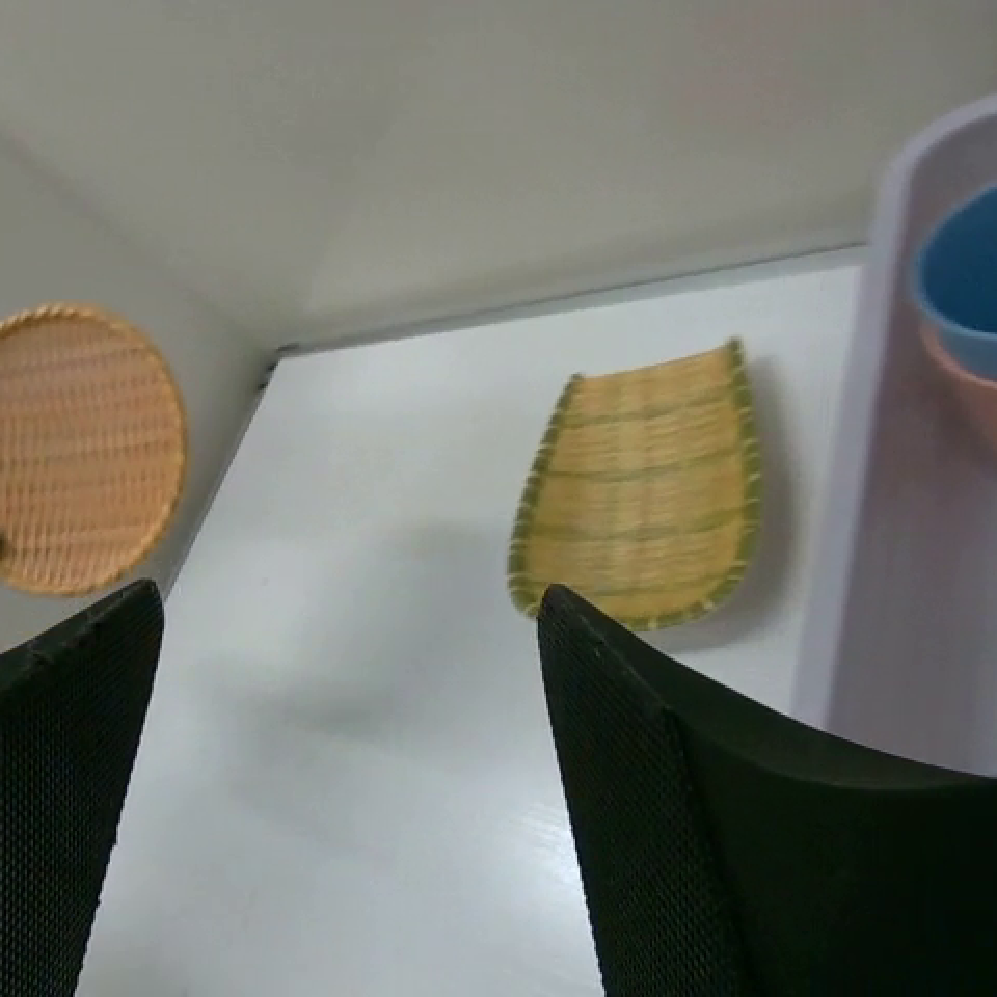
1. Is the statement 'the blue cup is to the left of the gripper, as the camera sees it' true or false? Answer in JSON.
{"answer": "false"}
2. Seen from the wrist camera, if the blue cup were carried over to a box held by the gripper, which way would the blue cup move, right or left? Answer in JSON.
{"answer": "left"}
